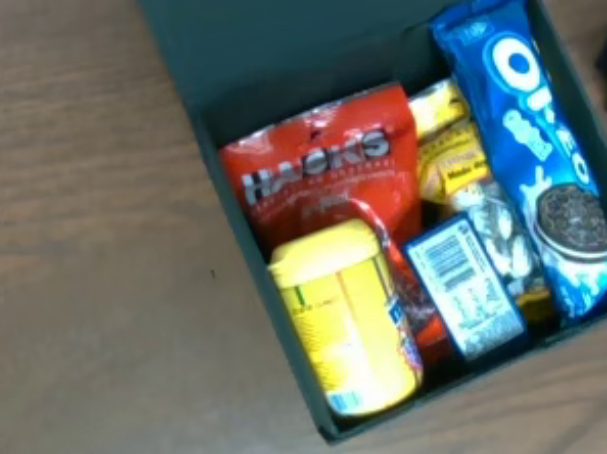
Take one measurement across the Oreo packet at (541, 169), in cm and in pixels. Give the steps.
Real span ≈ 16.9 cm
Edge pixels: (478, 1), (593, 307)
Apparent span = sqrt((593 - 478)^2 + (307 - 1)^2) = 327 px
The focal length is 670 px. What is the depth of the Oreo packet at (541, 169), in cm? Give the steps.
Distance = focal length * real span / apparent span = 670 * 16.9 / 327 = 34.6 cm
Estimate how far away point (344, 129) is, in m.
0.37
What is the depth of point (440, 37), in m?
0.34
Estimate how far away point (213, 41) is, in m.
0.35
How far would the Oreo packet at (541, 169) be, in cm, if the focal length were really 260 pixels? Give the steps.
Distance = focal length * real span / apparent span = 260 * 16.9 / 327 = 13.4 cm
